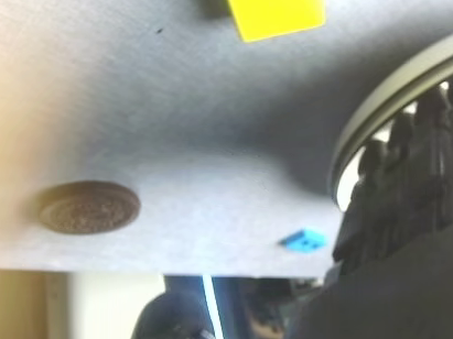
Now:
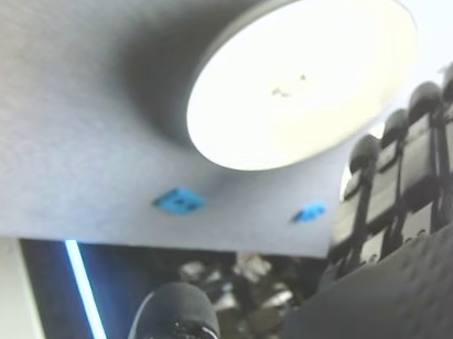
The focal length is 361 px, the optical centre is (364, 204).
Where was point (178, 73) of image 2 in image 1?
[320, 127]
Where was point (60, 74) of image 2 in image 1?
[204, 136]
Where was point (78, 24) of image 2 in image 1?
[226, 87]
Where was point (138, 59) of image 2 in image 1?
[282, 117]
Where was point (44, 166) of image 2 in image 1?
[185, 217]
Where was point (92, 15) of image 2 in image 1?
[240, 77]
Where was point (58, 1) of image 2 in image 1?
[207, 65]
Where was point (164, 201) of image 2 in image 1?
[291, 242]
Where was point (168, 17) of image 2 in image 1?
[318, 71]
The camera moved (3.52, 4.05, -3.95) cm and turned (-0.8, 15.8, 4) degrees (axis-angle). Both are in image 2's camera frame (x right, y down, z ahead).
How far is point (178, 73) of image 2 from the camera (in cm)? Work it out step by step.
Same point in image 1: (320, 127)
Lens distortion: small
With the camera's turn undone = (320, 127) rotated by (0.8, -15.8, -4) degrees = (206, 123)
Disparity in y = 123 - 73 = 50 px
Pixels from centre = 123 - 204 = -81 px
Depth = (focal length * move down - pixels from centre * move ahead) / disparity = (361 * 4.05 - (-81) * (-3.95)) / 50 = (1462.05 - 319.95) / 50 = 1142.1 / 50 = 22.8 cm
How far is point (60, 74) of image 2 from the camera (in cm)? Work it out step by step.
Same point in image 1: (204, 136)
Lens distortion: small
With the camera's turn undone = (204, 136) rotated by (0.8, -15.8, -4) degrees = (58, 135)
Disparity in y = 135 - 74 = 61 px
Pixels from centre = 135 - 204 = -69 px
Depth = (focal length * move down - pixels from centre * move ahead) / disparity = (361 * 4.05 - (-69) * (-3.95)) / 61 = (1462.05 - 272.55) / 61 = 1189.5 / 61 = 19.5 cm
